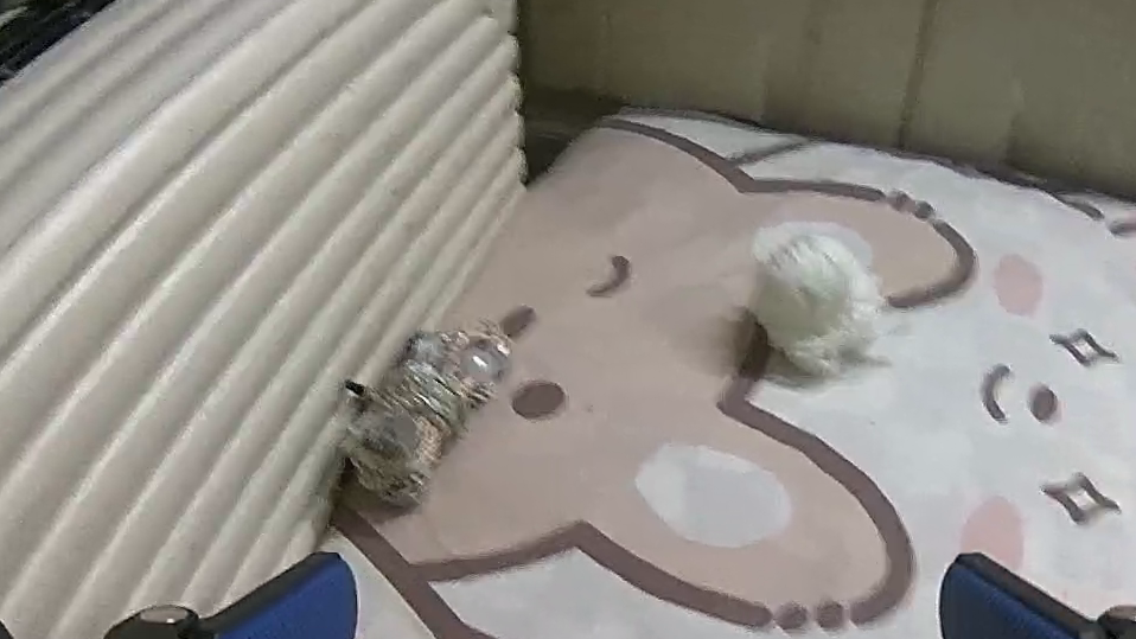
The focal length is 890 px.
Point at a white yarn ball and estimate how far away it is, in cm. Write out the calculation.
Location: (817, 298)
Opposite edges: (807, 376), (824, 229)
Span in the image = √((824 − 807)² + (376 − 229)²) = 148 px
Physical span ≈ 6.8 cm
Depth = focal length × physical span ÷ span in the image = 890 × 6.8 ÷ 148 = 40.9 cm
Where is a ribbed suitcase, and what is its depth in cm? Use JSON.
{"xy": [94, 321], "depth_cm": 21.3}
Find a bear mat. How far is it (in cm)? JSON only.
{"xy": [1066, 464], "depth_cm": 36.8}
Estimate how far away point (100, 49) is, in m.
0.25
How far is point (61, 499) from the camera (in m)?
0.21
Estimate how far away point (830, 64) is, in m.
0.52
